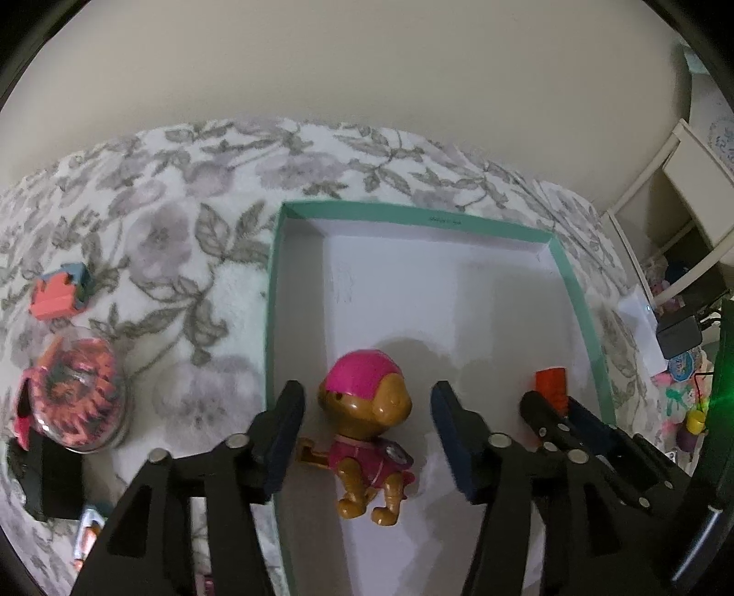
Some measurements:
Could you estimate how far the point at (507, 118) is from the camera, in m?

0.265

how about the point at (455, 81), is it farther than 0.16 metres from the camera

yes

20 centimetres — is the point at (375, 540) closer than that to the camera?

yes

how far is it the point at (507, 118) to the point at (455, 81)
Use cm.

8.6

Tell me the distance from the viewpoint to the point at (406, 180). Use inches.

9.4

